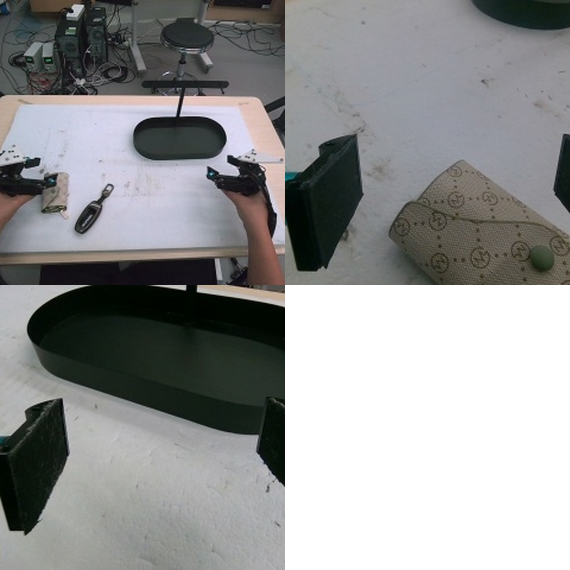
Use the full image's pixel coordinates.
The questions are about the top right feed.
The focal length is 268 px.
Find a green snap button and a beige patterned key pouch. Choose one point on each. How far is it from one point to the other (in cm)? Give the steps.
Green snap button: at (542, 258), depth ≈ 11.4 cm
Beige patterned key pouch: at (506, 245), depth ≈ 11.9 cm
Offset across the image ≈ 1.5 cm
Depth offset = 11.9 - 11.4 = 0.5 cm
Total distance = √(offset across the image² + depth offset²) = √(1.5² + 0.5²) = 1.6 cm
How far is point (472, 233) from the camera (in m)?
0.122
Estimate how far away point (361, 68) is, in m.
0.241
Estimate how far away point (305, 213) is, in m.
0.068
